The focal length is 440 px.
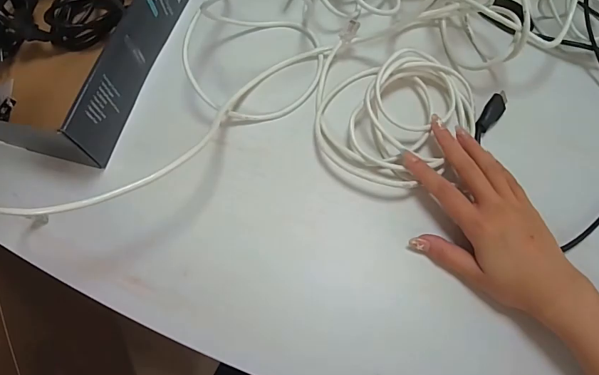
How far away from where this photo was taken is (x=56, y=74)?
17.59 inches

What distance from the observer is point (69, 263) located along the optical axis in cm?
34.9

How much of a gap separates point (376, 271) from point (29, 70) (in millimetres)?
458

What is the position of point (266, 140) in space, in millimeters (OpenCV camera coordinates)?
(-29, -42, 387)

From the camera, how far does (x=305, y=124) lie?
38.8cm

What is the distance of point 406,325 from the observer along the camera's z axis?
0.310m

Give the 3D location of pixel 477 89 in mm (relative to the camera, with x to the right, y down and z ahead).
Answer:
(175, -96, 397)

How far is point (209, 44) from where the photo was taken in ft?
1.418

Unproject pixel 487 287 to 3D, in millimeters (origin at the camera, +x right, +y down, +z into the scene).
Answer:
(145, 74, 305)

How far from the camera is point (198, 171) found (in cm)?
37.8

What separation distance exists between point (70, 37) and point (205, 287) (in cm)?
34.9

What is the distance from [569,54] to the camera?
15.89 inches

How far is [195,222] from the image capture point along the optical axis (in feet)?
1.187

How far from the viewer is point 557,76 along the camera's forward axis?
39.6 centimetres
